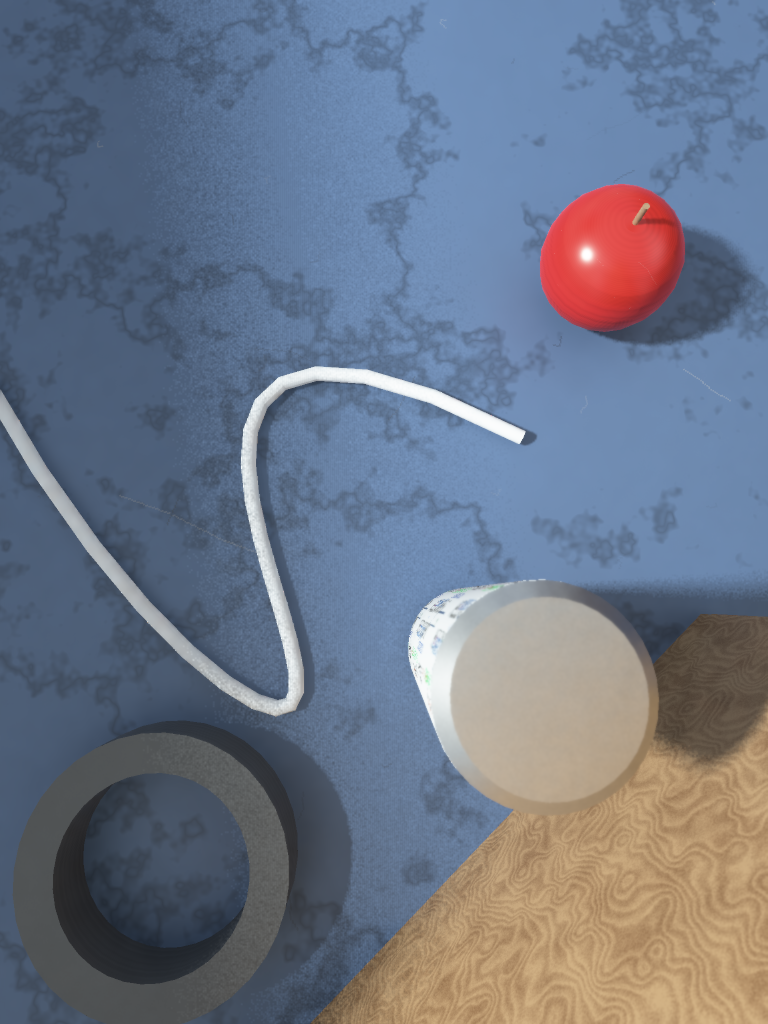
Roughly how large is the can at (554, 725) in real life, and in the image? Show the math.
Real span ≈ 5.3 cm
Opposite edges: (499, 583), (587, 807)
Span in the image = √((587 - 499)² + (807 - 583)²) = 241 px
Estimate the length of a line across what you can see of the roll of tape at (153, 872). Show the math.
Real span ≈ 10.8 cm
Opposite edges: (14, 872), (295, 872)
Span in the image = 295 - 14 = 281 px
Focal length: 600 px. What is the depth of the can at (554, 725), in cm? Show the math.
Distance = focal length × real span / span in the image = 600 × 5.3 / 241 = 13.2 cm
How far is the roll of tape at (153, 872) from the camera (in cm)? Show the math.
Distance = focal length × real span / span in the image = 600 × 10.8 / 281 = 23.1 cm
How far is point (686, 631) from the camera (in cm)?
26.8
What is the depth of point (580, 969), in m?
0.156
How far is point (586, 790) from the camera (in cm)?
13.3
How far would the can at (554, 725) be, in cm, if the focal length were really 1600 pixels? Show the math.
Distance = focal length × real span / span in the image = 1600 × 5.3 / 241 = 35.2 cm
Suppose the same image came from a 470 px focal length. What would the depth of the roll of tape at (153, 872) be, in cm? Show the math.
Distance = focal length × real span / span in the image = 470 × 10.8 / 281 = 18.1 cm
